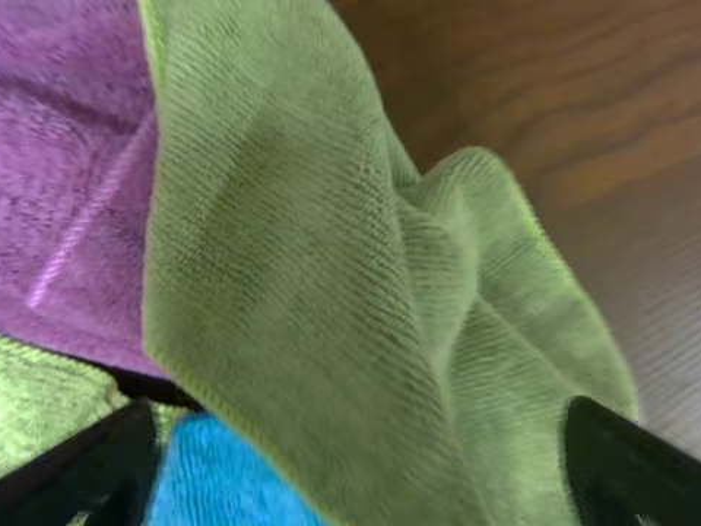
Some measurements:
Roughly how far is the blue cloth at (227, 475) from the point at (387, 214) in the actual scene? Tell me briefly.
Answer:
Approximately 8.5 cm.
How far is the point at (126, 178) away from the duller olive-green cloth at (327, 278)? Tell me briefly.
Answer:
Around 6.5 cm.
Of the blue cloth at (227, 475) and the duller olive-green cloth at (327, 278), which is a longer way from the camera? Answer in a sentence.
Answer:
The blue cloth is the farther one.
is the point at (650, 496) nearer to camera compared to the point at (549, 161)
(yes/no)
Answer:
Yes
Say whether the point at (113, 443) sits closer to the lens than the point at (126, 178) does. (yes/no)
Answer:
Yes
